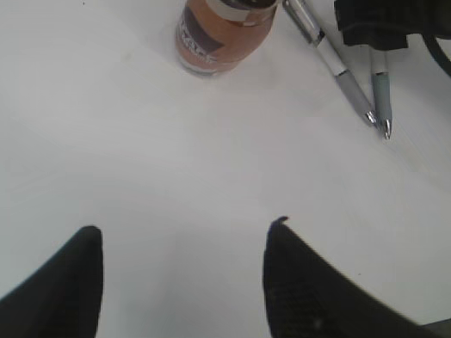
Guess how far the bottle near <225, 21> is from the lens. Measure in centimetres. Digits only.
24.3
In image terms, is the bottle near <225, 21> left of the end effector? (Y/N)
N
